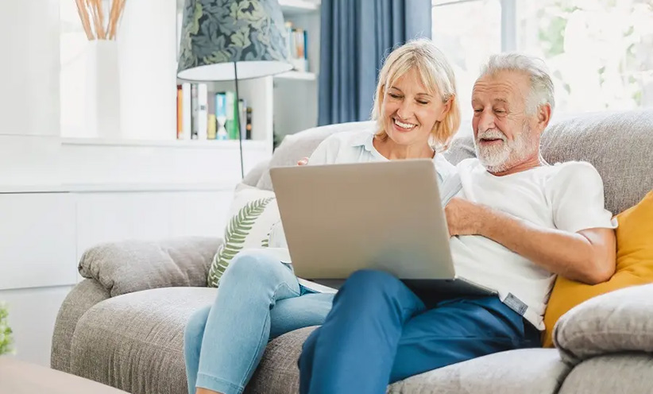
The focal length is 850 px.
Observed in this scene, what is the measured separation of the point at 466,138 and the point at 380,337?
3.29ft

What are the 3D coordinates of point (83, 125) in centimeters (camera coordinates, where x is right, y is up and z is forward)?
(-104, 30, 363)

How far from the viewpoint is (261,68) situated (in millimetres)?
3566

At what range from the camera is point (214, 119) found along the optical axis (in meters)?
3.84

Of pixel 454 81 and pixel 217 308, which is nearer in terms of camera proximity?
pixel 217 308

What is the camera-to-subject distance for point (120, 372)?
2.25m

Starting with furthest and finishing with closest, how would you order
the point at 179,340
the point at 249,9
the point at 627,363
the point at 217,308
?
the point at 249,9, the point at 179,340, the point at 217,308, the point at 627,363

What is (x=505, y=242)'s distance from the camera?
1775 mm

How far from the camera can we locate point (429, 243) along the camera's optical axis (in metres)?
1.50

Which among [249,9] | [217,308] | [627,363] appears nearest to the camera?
[627,363]

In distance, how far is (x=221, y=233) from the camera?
12.2 ft

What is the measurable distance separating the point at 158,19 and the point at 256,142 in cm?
69

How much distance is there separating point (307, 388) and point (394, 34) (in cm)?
243

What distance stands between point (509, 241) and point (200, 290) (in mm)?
1030

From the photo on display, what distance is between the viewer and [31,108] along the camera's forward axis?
3078 millimetres

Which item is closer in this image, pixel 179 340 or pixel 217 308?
pixel 217 308

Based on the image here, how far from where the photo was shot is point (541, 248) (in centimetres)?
172

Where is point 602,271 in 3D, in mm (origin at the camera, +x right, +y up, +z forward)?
(560, -151, 1724)

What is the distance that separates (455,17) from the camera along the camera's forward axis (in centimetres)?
392

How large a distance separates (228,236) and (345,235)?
1.07 m

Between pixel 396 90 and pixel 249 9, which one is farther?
pixel 249 9

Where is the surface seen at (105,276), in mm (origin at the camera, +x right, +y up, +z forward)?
(-652, -233, 2504)

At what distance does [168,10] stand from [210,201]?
2.80 ft
